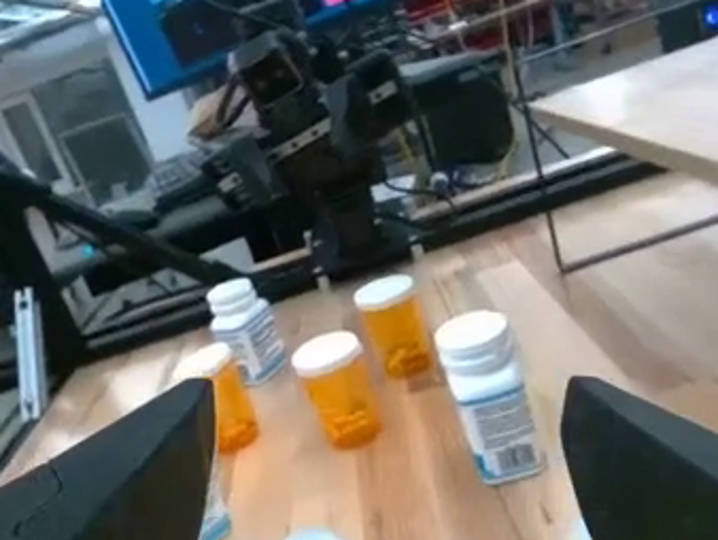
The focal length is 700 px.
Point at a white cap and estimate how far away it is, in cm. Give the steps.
Position in the image: (332, 349)
Edge pixels: (294, 369), (357, 338)
Span in the image = √((357 − 294)² + (369 − 338)²) = 70 px
True span ≈ 4.5 cm
Depth = focal length × true span ÷ span in the image = 700 × 4.5 ÷ 70 = 45.0 cm
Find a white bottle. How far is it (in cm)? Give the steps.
Position in the image: (474, 341)
Edge pixels: (465, 313), (513, 479)
Span in the image = √((513 − 465)² + (479 − 313)²) = 173 px
True span ≈ 9.0 cm
Depth = focal length × true span ÷ span in the image = 700 × 9.0 ÷ 173 = 36.4 cm
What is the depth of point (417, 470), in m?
0.407
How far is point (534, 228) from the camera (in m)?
0.706
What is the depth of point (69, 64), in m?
3.344
